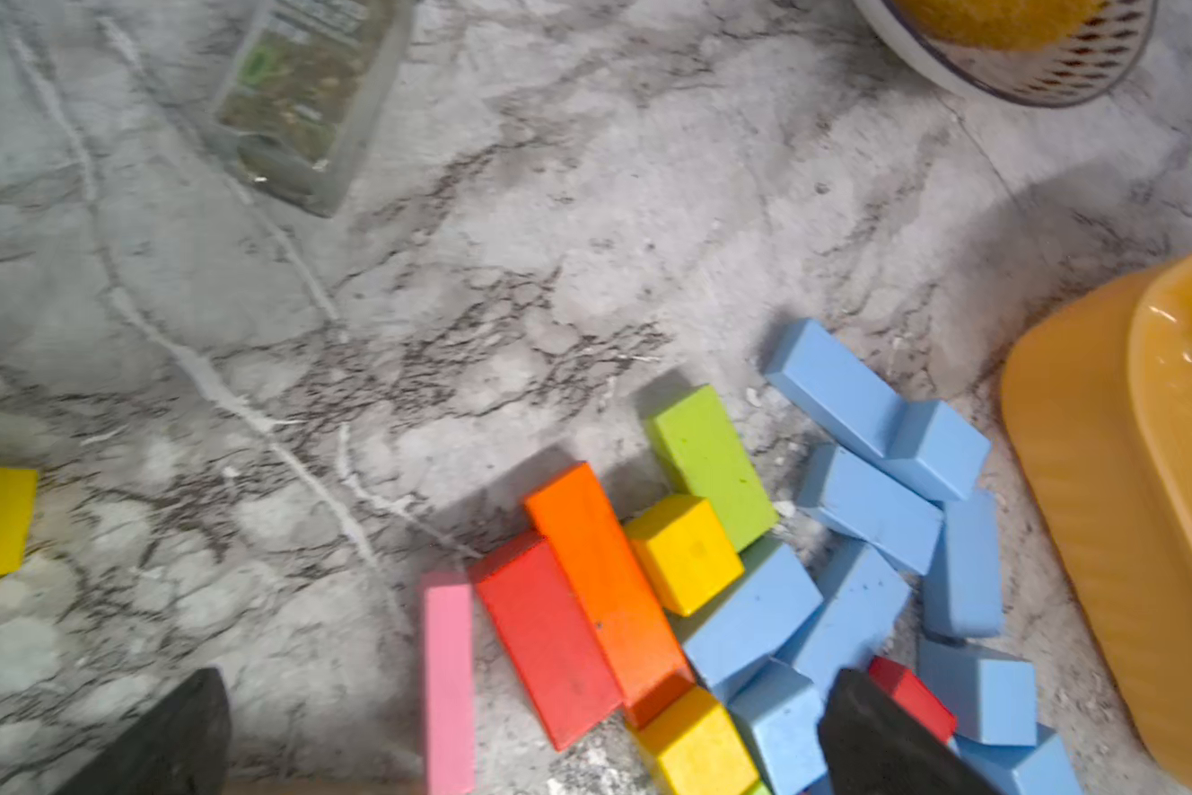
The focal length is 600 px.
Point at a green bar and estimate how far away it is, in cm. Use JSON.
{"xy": [696, 441], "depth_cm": 23.7}
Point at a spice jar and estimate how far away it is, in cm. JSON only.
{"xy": [301, 96], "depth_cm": 19.1}
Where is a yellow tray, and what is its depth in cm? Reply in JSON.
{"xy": [1180, 388], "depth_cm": 31.9}
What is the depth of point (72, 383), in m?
0.20
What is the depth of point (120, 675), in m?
0.19
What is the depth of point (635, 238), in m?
0.26
